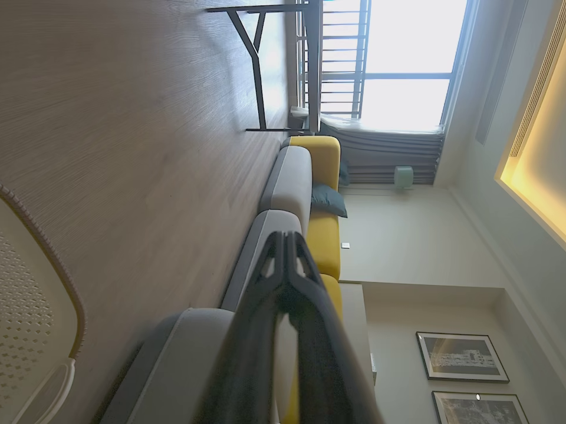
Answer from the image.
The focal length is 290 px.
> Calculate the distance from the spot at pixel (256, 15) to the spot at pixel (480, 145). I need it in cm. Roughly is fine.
277
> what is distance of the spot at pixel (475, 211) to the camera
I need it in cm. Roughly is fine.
311
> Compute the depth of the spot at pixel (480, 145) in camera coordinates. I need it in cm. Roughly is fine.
310
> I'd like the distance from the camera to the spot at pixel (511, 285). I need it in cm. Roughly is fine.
232
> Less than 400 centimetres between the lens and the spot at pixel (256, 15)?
Yes.
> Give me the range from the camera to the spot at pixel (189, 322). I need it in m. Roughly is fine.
0.77
